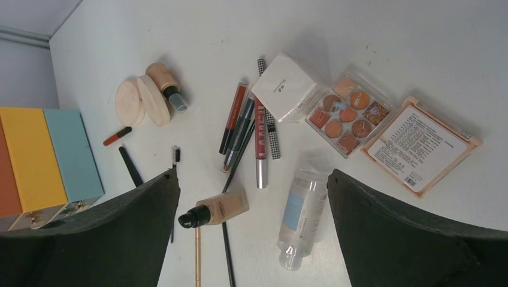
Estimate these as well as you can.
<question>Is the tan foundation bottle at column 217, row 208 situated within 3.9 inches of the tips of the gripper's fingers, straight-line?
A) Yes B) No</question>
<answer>B)</answer>
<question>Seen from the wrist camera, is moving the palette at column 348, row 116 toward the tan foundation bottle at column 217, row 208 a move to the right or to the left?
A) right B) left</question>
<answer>B)</answer>
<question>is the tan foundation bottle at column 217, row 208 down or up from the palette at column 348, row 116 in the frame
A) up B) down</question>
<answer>B)</answer>
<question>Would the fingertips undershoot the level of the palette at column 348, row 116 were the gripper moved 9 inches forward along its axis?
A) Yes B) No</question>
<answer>B)</answer>
